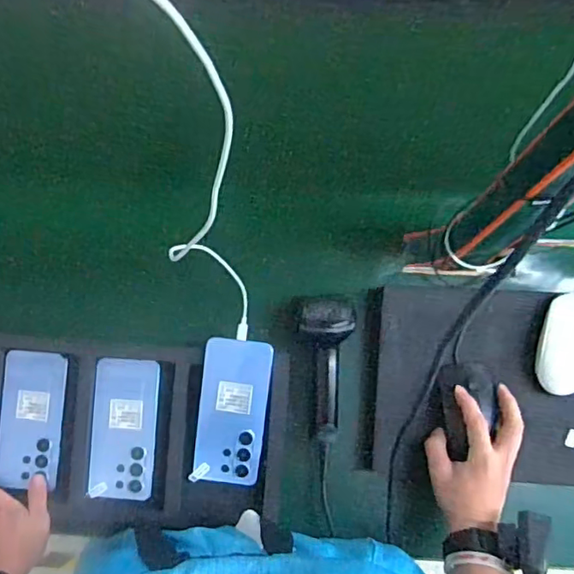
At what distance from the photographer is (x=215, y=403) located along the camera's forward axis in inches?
25.19

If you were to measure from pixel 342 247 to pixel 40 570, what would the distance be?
52.3cm

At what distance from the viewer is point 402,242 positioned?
2.307ft

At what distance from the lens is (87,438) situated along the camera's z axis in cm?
63.2

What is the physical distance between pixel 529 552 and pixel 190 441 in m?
0.367

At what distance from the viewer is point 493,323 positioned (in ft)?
2.195

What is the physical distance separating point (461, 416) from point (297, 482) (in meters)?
0.194

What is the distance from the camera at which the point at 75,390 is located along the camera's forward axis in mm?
642

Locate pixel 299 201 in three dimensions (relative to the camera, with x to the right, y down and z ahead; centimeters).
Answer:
(1.0, -8.8, 64.8)

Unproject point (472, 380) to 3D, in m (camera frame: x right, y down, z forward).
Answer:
(0.202, 0.108, 0.645)

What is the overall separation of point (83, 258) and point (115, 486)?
271 millimetres

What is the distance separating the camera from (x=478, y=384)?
0.642m

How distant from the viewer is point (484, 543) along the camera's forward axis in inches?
21.87

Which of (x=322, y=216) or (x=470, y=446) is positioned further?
(x=322, y=216)

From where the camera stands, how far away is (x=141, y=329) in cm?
65.2

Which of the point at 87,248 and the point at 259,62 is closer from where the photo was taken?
the point at 259,62

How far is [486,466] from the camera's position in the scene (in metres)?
0.580

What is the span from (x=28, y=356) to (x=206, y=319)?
0.222 meters

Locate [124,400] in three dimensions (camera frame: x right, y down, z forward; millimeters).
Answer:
(-196, 137, 644)

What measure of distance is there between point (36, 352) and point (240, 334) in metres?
0.249
